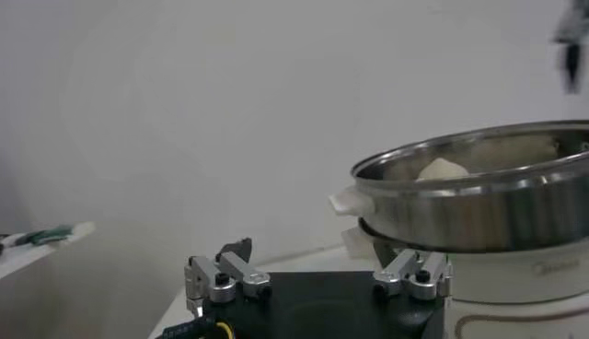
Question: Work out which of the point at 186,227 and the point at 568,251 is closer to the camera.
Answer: The point at 568,251 is nearer the lens.

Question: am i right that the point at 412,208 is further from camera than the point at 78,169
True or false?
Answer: False

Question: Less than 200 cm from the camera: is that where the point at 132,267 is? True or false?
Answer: True

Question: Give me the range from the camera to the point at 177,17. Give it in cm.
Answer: That's 63.8 cm.

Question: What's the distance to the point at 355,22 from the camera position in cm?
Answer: Around 64.6 cm.

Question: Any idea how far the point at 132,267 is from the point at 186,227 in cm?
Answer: It comes to 17.0 cm.

